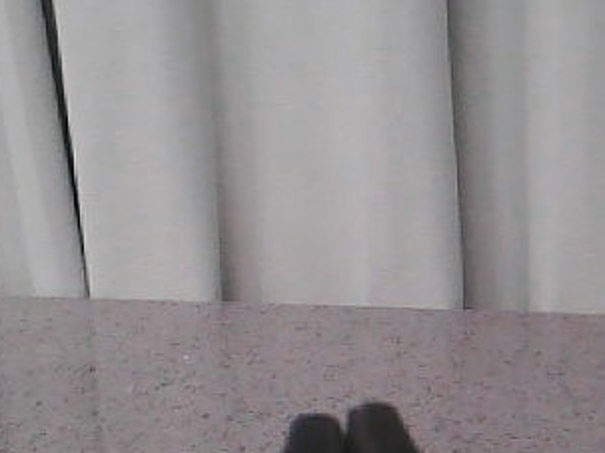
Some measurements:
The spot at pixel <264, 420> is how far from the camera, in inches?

Looks like 20.2 in.

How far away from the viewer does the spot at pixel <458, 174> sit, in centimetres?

It's roughly 63.2 cm from the lens.

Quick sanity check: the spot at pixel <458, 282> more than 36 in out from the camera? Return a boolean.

false

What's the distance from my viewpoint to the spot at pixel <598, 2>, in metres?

The camera is 0.572 m from the spot at pixel <598, 2>.

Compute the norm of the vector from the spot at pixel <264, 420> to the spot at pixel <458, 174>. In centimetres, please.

21.7 cm

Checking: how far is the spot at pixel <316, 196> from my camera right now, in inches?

About 25.8 in from the camera.

